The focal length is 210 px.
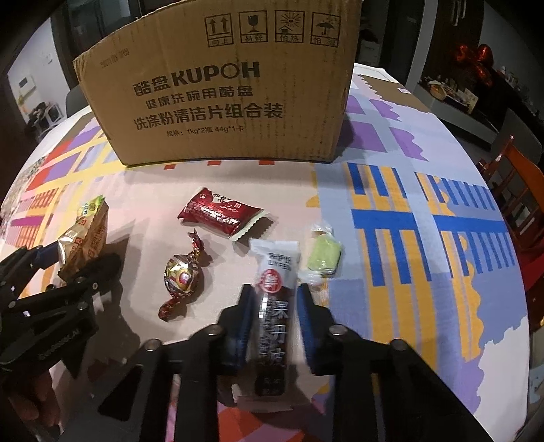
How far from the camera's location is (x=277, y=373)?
3.64 inches

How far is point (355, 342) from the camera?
0.231 feet

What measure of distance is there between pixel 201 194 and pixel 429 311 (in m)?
0.19

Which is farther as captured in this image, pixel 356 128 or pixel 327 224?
pixel 356 128

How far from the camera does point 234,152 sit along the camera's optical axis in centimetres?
17.9

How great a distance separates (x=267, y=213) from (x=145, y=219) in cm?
10.8

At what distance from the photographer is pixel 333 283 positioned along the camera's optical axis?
131mm

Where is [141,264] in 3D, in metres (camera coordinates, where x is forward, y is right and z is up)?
(0.137, -0.104, -0.023)

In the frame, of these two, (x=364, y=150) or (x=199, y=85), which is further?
(x=364, y=150)

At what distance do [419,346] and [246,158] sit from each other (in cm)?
21.4

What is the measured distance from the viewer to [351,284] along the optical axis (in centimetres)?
13.0

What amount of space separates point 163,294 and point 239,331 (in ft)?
0.26

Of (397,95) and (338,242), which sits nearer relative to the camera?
(338,242)

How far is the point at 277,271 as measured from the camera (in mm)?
117

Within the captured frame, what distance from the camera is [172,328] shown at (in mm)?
116

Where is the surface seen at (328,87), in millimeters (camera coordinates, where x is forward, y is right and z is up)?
(114, 36, 100)

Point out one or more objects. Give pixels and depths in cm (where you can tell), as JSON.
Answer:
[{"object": "wooden chair", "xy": [526, 164]}, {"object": "open cardboard box", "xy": [221, 84], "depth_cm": 11.7}, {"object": "red packet", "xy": [221, 212], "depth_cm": 13.7}, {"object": "foil-wrapped chocolate", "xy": [182, 275], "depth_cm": 11.7}, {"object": "pale green sweet", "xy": [322, 255], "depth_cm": 13.1}, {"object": "long black-and-white fruit bar", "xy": [274, 306], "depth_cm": 10.8}]

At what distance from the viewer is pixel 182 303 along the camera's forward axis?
0.408 ft
